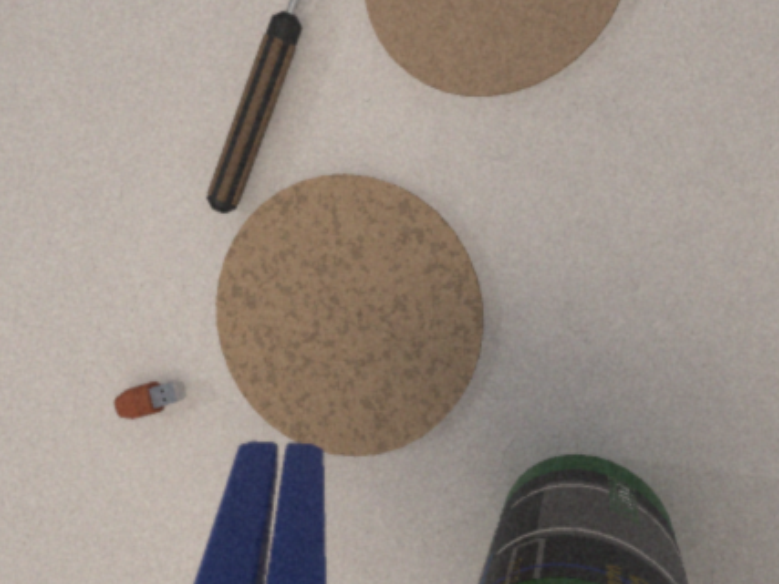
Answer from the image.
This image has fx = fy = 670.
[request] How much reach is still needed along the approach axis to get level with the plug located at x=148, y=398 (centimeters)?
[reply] ~11.4 centimeters
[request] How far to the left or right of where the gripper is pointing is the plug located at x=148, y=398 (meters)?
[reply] left by 0.067 meters
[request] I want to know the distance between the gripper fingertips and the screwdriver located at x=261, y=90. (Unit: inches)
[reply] ~6.1 inches
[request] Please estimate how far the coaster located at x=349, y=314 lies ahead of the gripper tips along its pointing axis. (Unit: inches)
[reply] ~4.5 inches
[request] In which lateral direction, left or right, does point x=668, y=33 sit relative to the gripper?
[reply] right
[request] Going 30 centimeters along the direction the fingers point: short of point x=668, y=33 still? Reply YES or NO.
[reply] NO
